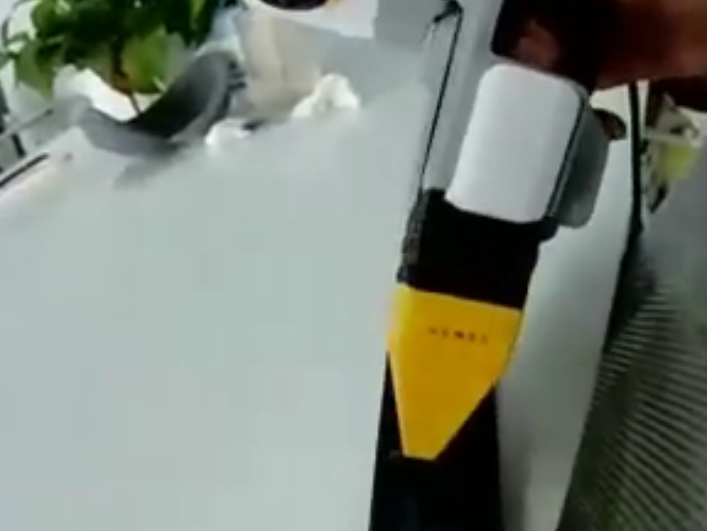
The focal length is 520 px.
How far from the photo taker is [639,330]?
0.633ft

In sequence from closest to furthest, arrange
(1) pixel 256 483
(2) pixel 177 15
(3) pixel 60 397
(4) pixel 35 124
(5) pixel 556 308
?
(1) pixel 256 483
(5) pixel 556 308
(3) pixel 60 397
(2) pixel 177 15
(4) pixel 35 124

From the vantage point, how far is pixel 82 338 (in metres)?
0.273

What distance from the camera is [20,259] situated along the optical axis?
41.6 cm

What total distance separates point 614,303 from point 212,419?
0.609 feet

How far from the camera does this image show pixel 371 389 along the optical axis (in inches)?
7.47

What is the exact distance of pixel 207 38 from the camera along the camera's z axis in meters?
0.578

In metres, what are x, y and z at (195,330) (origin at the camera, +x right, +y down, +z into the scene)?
(-0.079, 0.029, 0.249)

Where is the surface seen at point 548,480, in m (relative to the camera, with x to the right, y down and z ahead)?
(0.060, 0.065, 0.141)

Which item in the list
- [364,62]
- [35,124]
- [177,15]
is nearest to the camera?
[177,15]

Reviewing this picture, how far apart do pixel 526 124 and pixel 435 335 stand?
1.97 inches

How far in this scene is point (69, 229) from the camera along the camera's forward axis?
432mm

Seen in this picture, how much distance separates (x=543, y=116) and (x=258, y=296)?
18.8 centimetres

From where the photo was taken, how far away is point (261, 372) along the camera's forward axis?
0.693ft

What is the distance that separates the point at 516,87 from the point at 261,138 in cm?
41.4

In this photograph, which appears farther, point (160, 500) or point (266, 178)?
point (266, 178)

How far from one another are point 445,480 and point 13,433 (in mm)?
225

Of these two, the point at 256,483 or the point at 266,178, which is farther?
the point at 266,178

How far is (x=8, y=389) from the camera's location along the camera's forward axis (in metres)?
0.252

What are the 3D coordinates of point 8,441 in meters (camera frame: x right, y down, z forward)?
(-0.183, 0.074, 0.216)

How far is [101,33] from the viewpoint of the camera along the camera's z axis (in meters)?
0.501

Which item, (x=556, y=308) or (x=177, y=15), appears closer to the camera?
(x=556, y=308)

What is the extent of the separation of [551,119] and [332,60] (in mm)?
753
